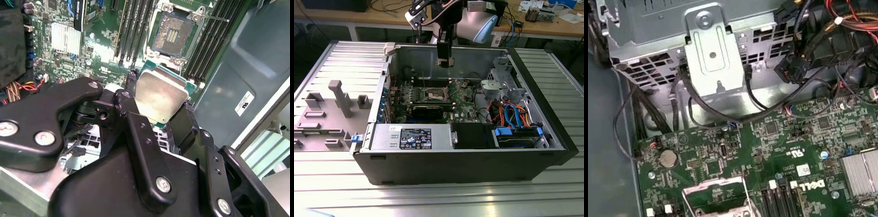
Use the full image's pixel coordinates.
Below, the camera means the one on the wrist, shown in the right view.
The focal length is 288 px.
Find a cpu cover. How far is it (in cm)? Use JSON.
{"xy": [715, 198], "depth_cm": 32.1}
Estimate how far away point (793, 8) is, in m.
0.251
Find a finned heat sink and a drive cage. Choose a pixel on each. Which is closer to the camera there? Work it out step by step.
Finned heat sink: at (868, 172), depth ≈ 29.9 cm
Drive cage: at (711, 47), depth ≈ 26.4 cm
Compare the depths: 26.4 < 29.9
Answer: drive cage
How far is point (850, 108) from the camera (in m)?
0.322
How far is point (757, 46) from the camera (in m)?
0.308
